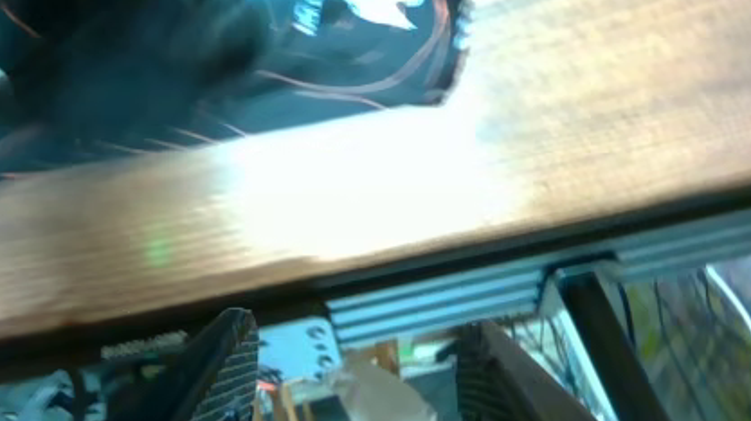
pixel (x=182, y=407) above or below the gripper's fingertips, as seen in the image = Below.
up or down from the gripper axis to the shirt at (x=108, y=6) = Up.
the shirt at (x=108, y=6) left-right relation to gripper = Left.
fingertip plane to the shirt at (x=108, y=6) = 103 millimetres.
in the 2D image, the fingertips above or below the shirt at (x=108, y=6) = Below.
